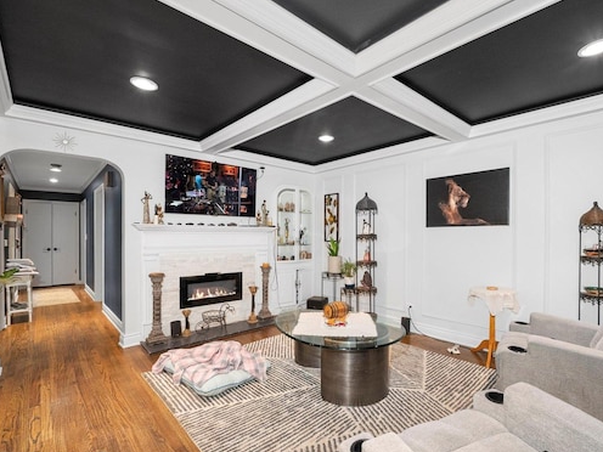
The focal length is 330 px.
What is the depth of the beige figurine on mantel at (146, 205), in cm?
404.3
